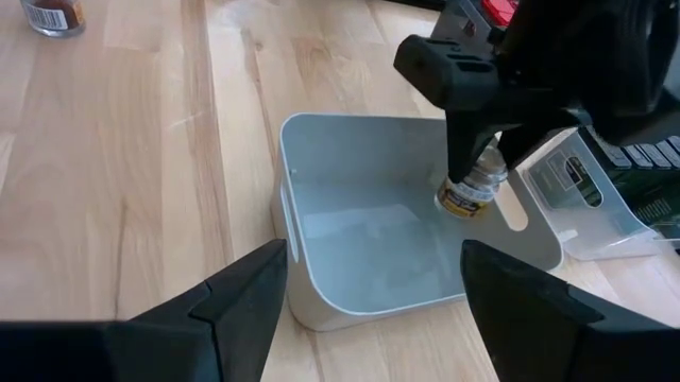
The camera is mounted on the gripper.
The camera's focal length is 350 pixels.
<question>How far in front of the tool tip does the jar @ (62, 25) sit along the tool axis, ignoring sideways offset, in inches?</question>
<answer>About 9.2 in</answer>
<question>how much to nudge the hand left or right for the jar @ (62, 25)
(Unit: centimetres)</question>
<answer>25.6 cm left</answer>
